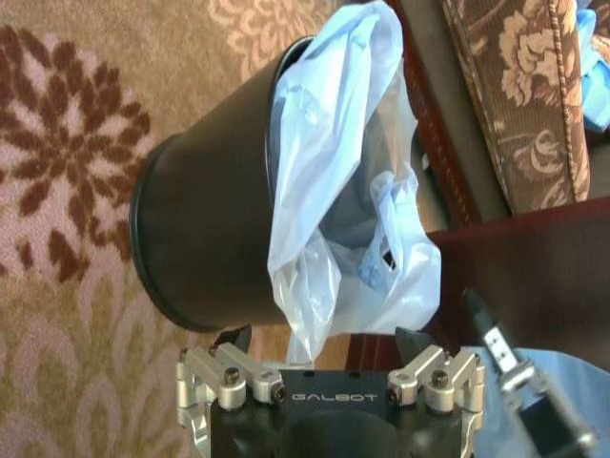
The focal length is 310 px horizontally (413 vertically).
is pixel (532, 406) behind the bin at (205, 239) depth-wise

No

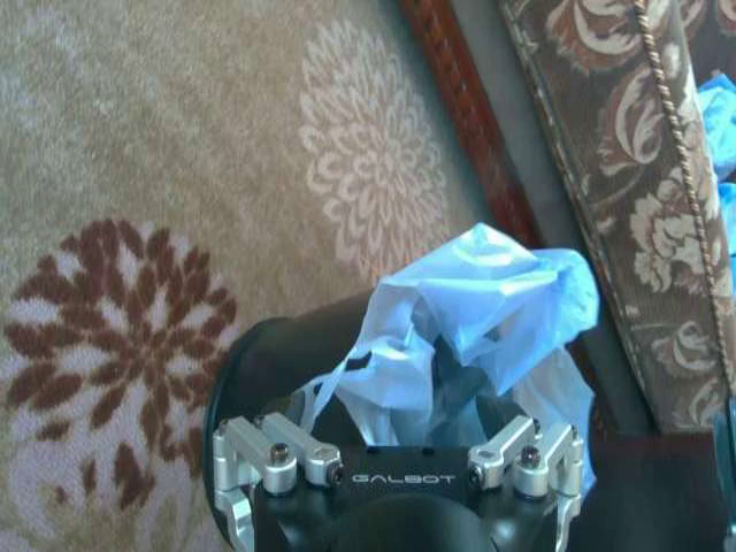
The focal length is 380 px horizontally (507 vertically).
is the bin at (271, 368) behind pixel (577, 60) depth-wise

No

